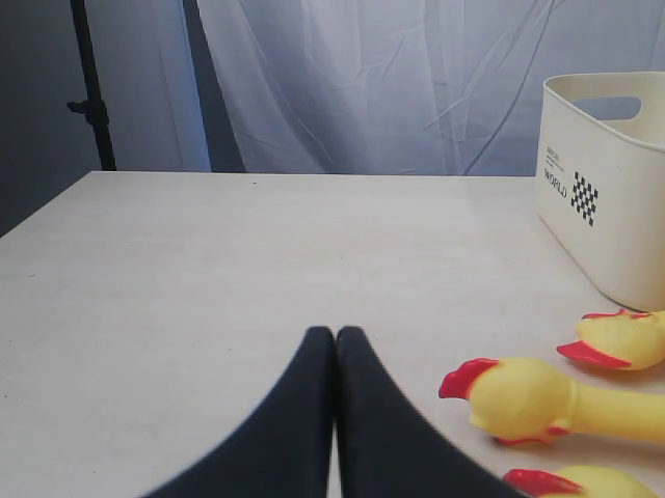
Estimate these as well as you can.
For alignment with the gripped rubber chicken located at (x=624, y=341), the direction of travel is right.
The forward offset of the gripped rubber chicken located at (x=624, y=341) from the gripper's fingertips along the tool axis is 19.7 cm.
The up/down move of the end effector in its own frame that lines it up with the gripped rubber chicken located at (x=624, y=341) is 12.3 cm down.
